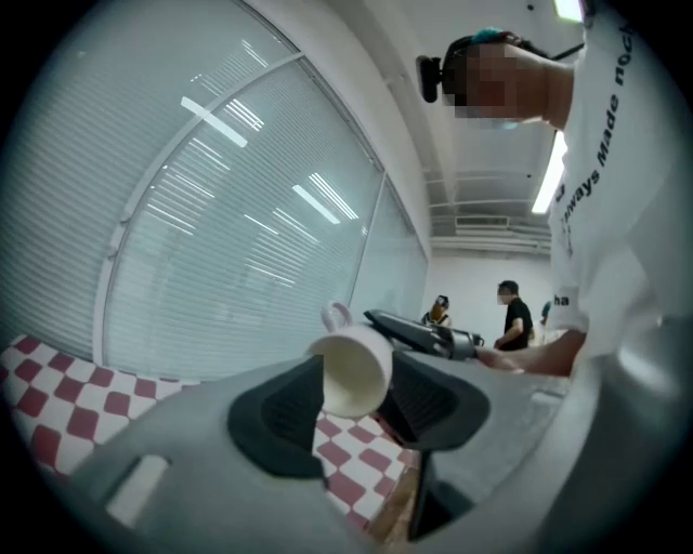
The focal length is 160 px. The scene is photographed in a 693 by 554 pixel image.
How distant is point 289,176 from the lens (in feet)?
2.098

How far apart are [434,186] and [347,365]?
3184mm

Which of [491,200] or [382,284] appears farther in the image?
[491,200]

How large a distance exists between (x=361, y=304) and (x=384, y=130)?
1616 mm

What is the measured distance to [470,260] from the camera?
9.095 feet

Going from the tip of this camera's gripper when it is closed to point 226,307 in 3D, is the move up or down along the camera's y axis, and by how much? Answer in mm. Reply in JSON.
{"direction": "down", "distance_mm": 62}

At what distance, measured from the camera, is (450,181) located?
2100mm

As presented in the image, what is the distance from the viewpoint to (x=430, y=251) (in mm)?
2956

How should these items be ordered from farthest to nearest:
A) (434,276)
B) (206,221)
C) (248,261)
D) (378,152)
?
1. (434,276)
2. (378,152)
3. (248,261)
4. (206,221)

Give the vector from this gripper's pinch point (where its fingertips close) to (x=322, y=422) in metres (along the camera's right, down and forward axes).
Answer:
(-0.108, 0.431, 0.315)

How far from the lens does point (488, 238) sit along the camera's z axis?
2.284 m

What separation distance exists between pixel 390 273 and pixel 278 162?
4.160ft

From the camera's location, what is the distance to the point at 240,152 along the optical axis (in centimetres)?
45.2

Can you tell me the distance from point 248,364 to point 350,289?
0.703 metres

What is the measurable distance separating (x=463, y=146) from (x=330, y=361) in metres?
2.737

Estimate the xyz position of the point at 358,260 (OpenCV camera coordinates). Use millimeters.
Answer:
(44, -104, 1107)

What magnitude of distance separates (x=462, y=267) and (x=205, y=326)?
11.591ft

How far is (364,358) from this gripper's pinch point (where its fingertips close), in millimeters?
21

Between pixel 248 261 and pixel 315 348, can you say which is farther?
pixel 248 261

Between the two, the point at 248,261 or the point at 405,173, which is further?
the point at 405,173

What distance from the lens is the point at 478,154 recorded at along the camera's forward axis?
5.167ft

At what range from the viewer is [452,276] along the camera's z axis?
282.3 cm

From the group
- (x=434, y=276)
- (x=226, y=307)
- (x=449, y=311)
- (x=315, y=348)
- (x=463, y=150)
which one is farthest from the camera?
(x=434, y=276)

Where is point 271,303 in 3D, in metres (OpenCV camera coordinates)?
(-0.338, 0.117, 0.633)

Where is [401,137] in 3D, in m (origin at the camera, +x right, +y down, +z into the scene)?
(0.570, -1.621, 1.543)

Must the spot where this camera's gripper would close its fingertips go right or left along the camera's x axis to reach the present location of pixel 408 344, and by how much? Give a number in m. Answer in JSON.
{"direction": "right", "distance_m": 0.055}

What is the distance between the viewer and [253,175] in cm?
51.6
